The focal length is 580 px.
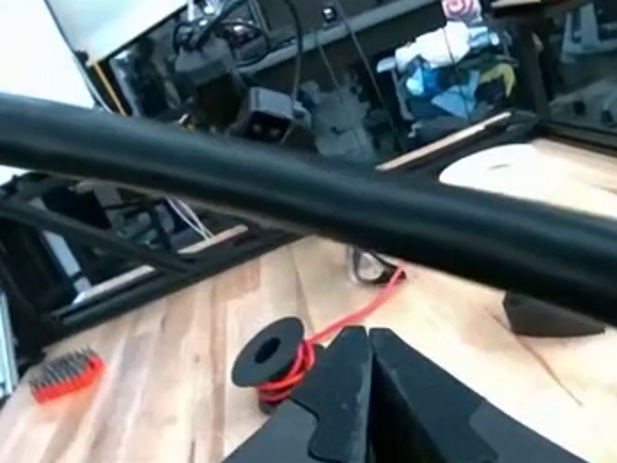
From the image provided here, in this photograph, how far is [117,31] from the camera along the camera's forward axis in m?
3.338

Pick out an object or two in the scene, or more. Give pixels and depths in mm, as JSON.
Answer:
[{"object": "spool", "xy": [268, 357], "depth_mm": 435}]

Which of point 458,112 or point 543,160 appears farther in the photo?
point 458,112

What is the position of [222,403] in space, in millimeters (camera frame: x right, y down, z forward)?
(-71, 141, 466)

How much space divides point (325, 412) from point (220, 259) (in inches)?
27.55

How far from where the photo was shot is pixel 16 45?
2946 millimetres

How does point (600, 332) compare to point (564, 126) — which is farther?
point (564, 126)

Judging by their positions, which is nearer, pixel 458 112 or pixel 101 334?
pixel 101 334

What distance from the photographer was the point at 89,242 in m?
0.733

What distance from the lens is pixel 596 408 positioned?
31.1 centimetres

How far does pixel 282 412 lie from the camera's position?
7.0 cm

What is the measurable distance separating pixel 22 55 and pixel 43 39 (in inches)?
6.68

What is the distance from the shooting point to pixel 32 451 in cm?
51.3

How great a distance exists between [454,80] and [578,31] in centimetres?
76.2

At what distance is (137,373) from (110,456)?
0.415 ft

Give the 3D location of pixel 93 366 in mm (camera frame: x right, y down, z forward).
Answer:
(-232, 146, 614)

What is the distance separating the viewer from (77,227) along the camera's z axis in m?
0.729

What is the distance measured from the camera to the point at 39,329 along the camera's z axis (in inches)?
29.78
